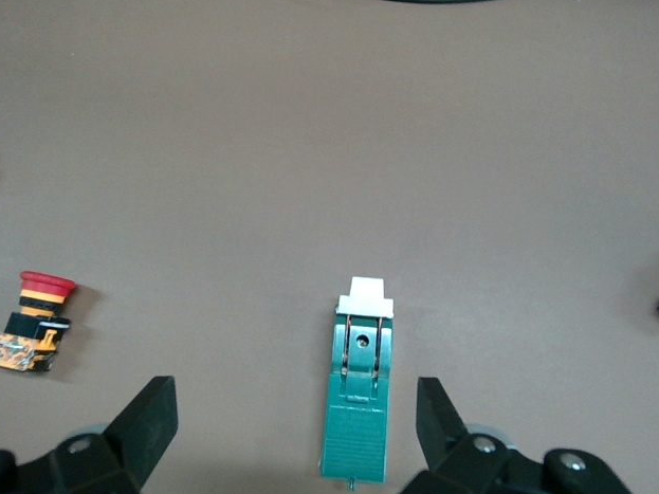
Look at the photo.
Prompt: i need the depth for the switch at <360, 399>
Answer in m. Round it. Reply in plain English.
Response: Around 0.28 m.

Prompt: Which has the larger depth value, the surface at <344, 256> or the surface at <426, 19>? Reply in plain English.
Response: Looks like the surface at <426, 19>.

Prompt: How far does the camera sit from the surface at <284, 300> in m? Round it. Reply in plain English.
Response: The surface at <284, 300> sits about 0.34 m away.

